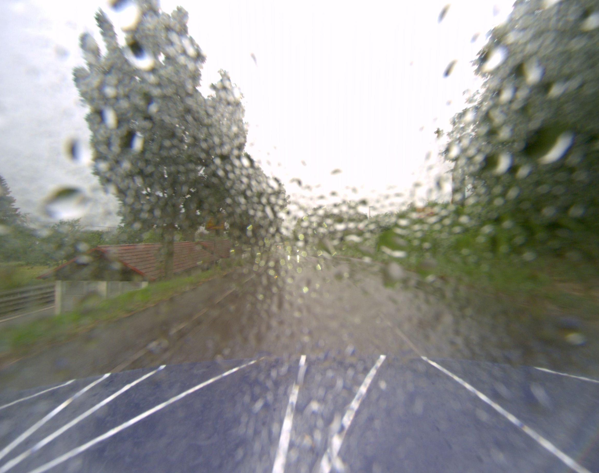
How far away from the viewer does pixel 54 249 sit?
1260 inches

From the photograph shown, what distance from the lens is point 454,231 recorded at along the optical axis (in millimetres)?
12173

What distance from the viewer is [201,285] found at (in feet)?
26.7

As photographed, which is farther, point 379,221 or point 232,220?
point 379,221

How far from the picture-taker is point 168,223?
9.06m

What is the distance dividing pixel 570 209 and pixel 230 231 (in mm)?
18056

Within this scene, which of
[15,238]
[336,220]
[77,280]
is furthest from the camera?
[336,220]

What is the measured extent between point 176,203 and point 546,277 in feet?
39.1

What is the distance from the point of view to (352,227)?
5964 centimetres

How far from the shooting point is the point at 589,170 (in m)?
4.21

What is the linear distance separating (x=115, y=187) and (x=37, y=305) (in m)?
19.2

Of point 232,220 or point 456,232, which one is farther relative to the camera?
point 232,220

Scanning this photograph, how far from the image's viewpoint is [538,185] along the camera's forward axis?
561 centimetres

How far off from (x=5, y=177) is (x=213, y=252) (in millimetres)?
64634

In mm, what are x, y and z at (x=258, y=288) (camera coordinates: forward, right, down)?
(8155, -1408, 1806)

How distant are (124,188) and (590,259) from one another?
12272 millimetres

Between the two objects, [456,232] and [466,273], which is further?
[456,232]

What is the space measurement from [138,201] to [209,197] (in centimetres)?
233

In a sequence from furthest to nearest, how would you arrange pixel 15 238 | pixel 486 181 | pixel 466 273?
1. pixel 15 238
2. pixel 486 181
3. pixel 466 273

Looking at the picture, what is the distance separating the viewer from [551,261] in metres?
6.46

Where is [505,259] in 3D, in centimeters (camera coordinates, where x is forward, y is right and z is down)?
(732, 653, 74)

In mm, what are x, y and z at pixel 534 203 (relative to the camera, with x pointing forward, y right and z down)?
(5999, 6116, -851)

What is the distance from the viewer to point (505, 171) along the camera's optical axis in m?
9.68
